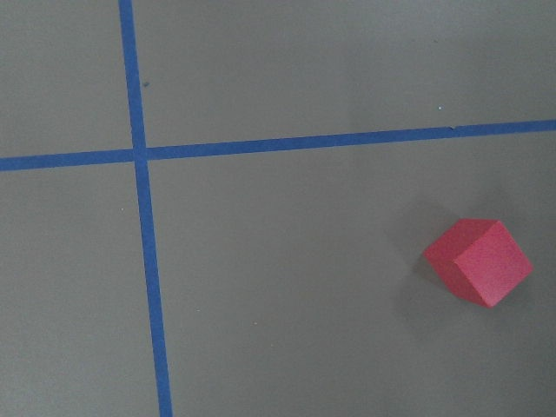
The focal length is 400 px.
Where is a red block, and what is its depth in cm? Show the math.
Position in the image: (478, 258)
Edge pixels: (450, 227), (507, 293)
Size in pixels = sqrt((507 - 450)^2 + (293 - 227)^2) = 87 px
True size: about 7.1 cm
Depth = focal length * true size / size in pixels = 400 * 7.1 / 87 = 32.6 cm
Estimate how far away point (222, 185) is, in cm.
34.4
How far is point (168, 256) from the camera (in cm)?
33.8
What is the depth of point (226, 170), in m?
0.345
